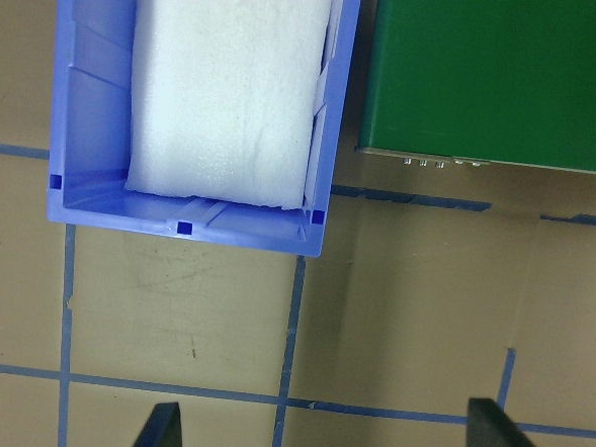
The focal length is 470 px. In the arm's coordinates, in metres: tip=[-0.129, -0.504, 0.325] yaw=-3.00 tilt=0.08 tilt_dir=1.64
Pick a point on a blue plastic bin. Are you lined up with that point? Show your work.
Blue plastic bin: at (91, 105)
Going straight down, the gripper lands at: (298, 241)
Gap right in the picture ≈ -0.158 m
Gap up in the picture ≈ 0.127 m
Picture right, in the arm's axes = (cos(yaw), sin(yaw)) = (cos(-3.00), sin(-3.00)) = (-0.990, -0.141)
Picture up, in the arm's axes = (-sin(yaw), cos(yaw)) = (0.141, -0.990)
Move = gap right × picture right + gap up × picture up = -0.158 × (-0.990, -0.141) + 0.127 × (0.141, -0.990) = (0.174, -0.103) m
New position = tip + move = (-0.129, -0.504) + (0.174, -0.103) = (0.045, -0.607) m
Distance to move = √(0.174² + (-0.103)²) = 0.202 m
Lined up (within 0.02 m)? 0.202 ≥ 0.02, so no
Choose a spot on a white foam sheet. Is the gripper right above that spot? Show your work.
White foam sheet: at (226, 70)
Going straight down, the gripper lands at: (298, 241)
Gap right in the picture ≈ -0.063 m
Gap up in the picture ≈ 0.162 m
Picture right, in the arm's axes = (cos(yaw), sin(yaw)) = (cos(-3.00), sin(-3.00)) = (-0.990, -0.141)
Picture up, in the arm's axes = (-sin(yaw), cos(yaw)) = (0.141, -0.990)
Move = gap right × picture right + gap up × picture up = -0.063 × (-0.990, -0.141) + 0.162 × (0.141, -0.990) = (0.085, -0.151) m
New position = tip + move = (-0.129, -0.504) + (0.085, -0.151) = (-0.044, -0.655) m
Distance to move = √(0.085² + (-0.151)²) = 0.173 m
Lined up (within 0.02 m)? 0.173 ≥ 0.02, so no
